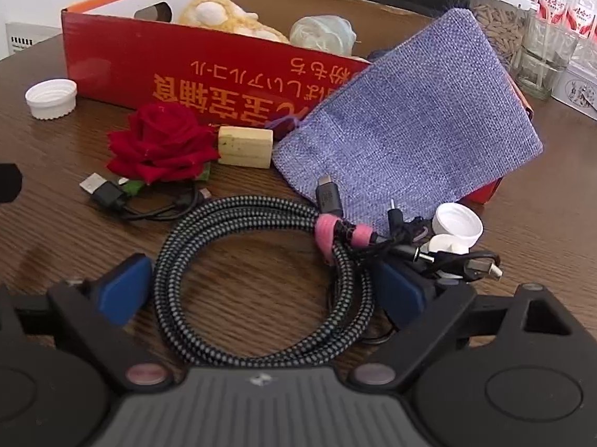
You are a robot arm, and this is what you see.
Query: Jaw opening for the small pale block near 245,146?
(a) 1.3 in
(b) 0.7 in
Result: a
Query: Looking at this photo, what's the depth of the crumpled pale bag near 324,32?
(a) 12.8 in
(b) 35.8 in
(c) 21.4 in
Result: a
Query: Using depth, how far is the purple woven pouch near 407,125 from the small pale block near 245,146?
(a) 16.5 in
(b) 7.9 in
(c) 1.8 in
(d) 3.8 in
Result: d
